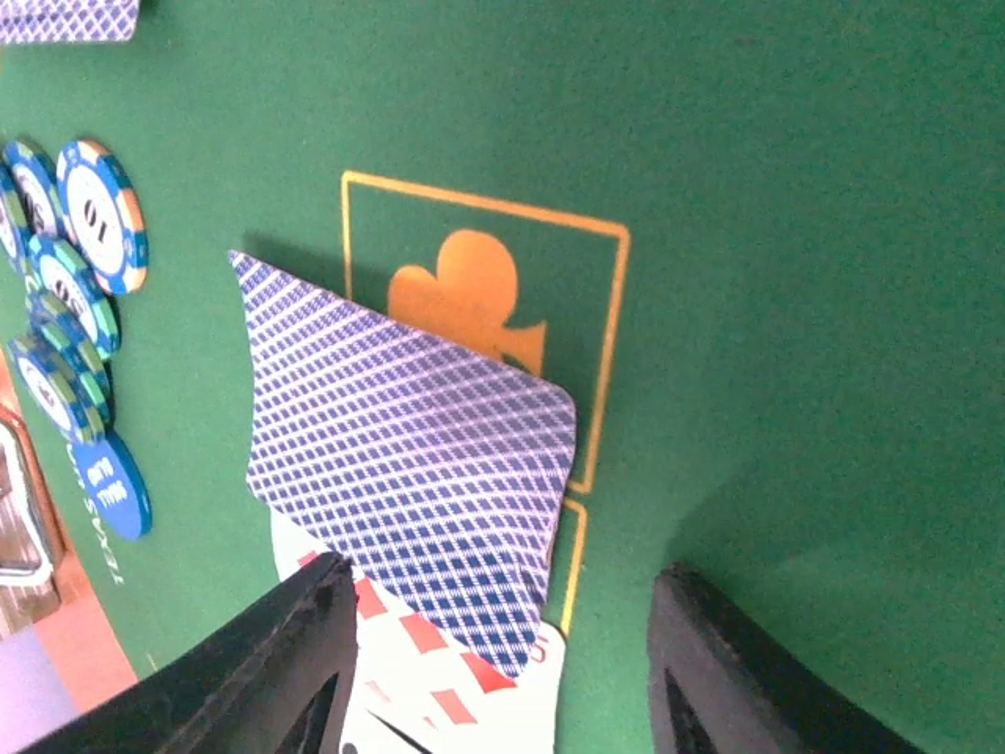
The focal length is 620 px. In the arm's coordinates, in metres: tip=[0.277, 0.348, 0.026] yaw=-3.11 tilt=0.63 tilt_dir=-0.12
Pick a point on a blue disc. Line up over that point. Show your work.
Blue disc: at (105, 467)
Where the gripper would land: (542, 553)
Error right in the image ≈ -0.182 m
Error up in the image ≈ -0.044 m (measured in the arm's xy plane; from this camera angle, the point appears above the landing spot)
Image right, in the arm's axes = (cos(yaw), sin(yaw)) = (cos(-3.11), sin(-3.11)) = (-1.000, -0.032)
Image up, in the arm's axes = (-sin(yaw), cos(yaw)) = (0.032, -1.000)
Move = error right × image right + error up × image up = -0.182 × (-1.000, -0.032) + (-0.044) × (0.032, -1.000) = (0.181, 0.050) m
New position = tip + move = (0.277, 0.348) + (0.181, 0.050) = (0.458, 0.398) m
Distance to move = √(0.181² + 0.050²) = 0.188 m
Lined up already (within 0.02 m)? 0.188 ≥ 0.02, so no
